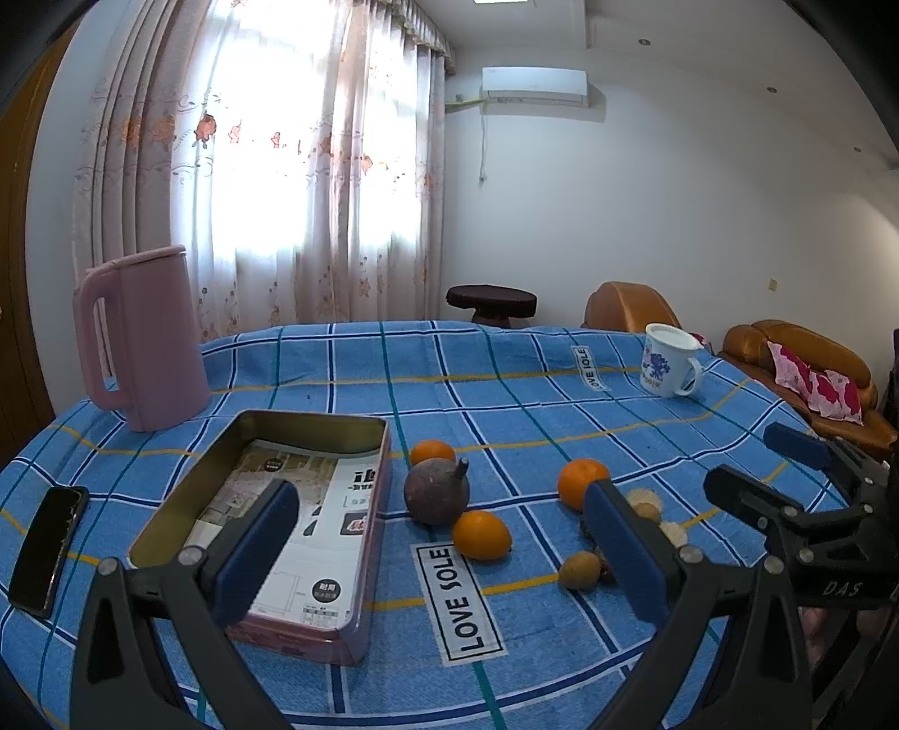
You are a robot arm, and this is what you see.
Operator: Answer false or true: the pink pitcher is to the left of the white enamel mug.
Robot: true
Operator: Suppose a laser rangefinder on the camera measures both. Which reflection returns later, the white enamel mug or the pink pitcher?
Robot: the white enamel mug
Operator: If an object at the centre and the pink pitcher were listed from right to left, would the pink pitcher be listed before or after the centre object?
Robot: after
Operator: Suppose a pointer is wrongly resting on the dark purple fruit at (x=435, y=490) instead of the white enamel mug. To fix it, should it slide right or left in the picture?
Robot: right
Operator: With +z pointing forward from the camera, does the white enamel mug have the lesser z coordinate compared with the dark purple fruit at (x=435, y=490)?
Robot: no
